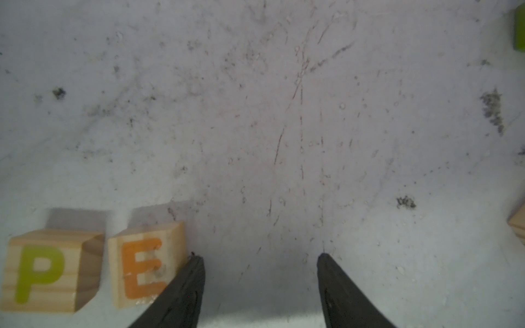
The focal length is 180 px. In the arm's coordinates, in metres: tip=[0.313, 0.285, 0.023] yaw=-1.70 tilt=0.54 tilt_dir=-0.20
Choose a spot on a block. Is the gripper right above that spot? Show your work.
Block: pixel (53, 260)
Going straight down, the gripper lands at: (260, 259)
Gap right in the picture ≈ -0.091 m
Gap up in the picture ≈ 0.007 m
Picture right, in the arm's axes = (cos(yaw), sin(yaw)) = (cos(-1.70), sin(-1.70)) = (-0.129, -0.992)
Picture up, in the arm's axes = (-sin(yaw), cos(yaw)) = (0.992, -0.129)
Move = gap right * picture right + gap up * picture up = -0.091 * (-0.129, -0.992) + 0.007 * (0.992, -0.129) = (0.019, 0.089) m
Goal = tip + move = (0.313, 0.285) + (0.019, 0.089) = (0.332, 0.374) m
Length of the move = sqrt(0.019^2 + 0.089^2) = 0.091 m
Lined up (within 0.02 m)? 0.091 >= 0.02, so no
